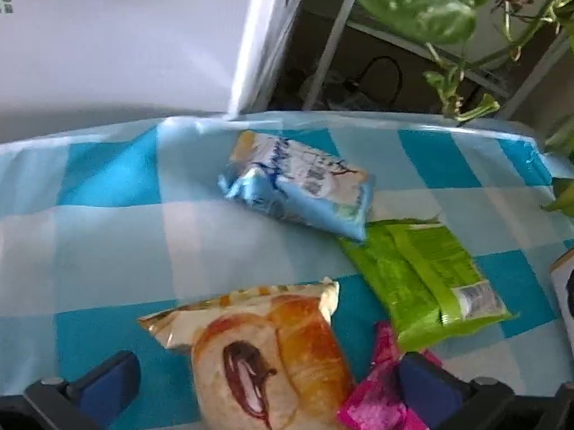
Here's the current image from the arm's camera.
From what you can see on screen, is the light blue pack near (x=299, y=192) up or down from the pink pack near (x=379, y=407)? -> Up.
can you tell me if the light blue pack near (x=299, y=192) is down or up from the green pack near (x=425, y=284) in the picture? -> Up.
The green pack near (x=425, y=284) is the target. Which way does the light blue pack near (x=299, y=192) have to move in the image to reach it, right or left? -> Right.
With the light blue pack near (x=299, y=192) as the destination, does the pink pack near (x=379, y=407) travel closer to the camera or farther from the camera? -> Farther.
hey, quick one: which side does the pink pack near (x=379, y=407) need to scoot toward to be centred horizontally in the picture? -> Left.
